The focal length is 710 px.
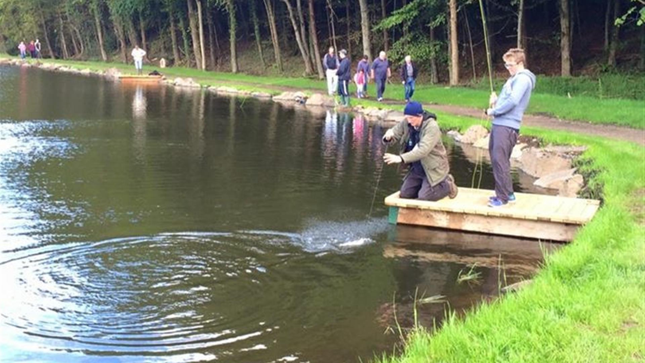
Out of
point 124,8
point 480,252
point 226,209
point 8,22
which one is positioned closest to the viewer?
point 480,252

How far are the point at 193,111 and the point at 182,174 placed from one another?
12.5m

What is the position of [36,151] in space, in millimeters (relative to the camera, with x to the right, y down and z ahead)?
(-6417, -668, 15977)

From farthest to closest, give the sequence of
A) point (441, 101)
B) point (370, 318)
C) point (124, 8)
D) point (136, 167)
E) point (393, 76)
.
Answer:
point (124, 8), point (393, 76), point (441, 101), point (136, 167), point (370, 318)

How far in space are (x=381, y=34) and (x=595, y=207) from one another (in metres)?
32.9

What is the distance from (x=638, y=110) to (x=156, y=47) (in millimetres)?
54279

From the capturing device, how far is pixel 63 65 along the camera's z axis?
56.4 metres

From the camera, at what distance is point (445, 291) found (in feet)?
25.1

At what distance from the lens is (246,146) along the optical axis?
17781 mm

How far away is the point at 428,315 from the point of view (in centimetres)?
703

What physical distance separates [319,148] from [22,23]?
71.0m

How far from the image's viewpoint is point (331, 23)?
45406 mm

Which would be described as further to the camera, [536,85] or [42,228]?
[536,85]

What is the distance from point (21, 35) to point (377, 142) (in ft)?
232

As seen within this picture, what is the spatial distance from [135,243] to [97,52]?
71640mm

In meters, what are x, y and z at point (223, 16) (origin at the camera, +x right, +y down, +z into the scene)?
(-8.00, -13.36, 57.69)

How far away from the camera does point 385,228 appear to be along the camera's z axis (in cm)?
1025

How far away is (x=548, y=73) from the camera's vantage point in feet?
108

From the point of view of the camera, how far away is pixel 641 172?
1169cm

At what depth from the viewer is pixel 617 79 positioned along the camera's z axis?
26844 millimetres

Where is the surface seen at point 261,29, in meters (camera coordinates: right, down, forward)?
(-4.71, -11.73, 55.00)

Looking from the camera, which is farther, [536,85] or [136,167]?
[536,85]

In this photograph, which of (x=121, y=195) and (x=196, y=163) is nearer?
(x=121, y=195)
